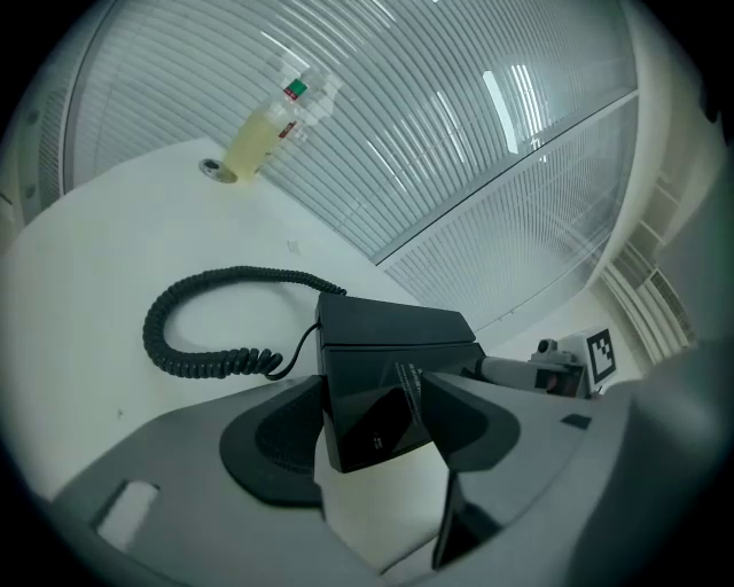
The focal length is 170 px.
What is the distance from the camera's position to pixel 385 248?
1.670 feet

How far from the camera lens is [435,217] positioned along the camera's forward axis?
43.5 cm

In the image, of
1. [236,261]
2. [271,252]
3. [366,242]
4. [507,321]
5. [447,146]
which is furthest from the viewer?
[507,321]

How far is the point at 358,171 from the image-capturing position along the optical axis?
1.111 feet

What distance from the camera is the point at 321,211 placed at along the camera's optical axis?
394mm

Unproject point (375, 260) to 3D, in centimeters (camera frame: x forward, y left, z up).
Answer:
(52.0, -2.3, 9.8)

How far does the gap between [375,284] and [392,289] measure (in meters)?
0.10

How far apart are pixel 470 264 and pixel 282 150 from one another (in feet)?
2.30

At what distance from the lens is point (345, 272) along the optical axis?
334 millimetres

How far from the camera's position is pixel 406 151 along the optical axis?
31.9cm

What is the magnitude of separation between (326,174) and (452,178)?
1.040ft

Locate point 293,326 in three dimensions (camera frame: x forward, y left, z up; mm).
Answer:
(176, 81, -36)

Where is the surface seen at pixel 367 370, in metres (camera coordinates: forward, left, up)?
(0.106, 0.000, -0.050)

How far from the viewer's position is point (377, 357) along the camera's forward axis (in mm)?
113

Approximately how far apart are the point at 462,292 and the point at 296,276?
77.7cm

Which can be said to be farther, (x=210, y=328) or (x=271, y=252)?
(x=271, y=252)

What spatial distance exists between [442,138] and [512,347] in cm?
234.7

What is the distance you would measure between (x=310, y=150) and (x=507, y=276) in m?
0.95

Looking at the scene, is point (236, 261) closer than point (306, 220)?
Yes

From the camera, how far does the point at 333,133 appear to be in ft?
0.88

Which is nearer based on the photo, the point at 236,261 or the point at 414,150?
the point at 236,261

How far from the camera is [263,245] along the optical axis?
19.7cm

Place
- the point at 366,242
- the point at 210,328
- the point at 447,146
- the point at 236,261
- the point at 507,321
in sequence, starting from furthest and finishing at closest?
the point at 507,321, the point at 366,242, the point at 447,146, the point at 236,261, the point at 210,328
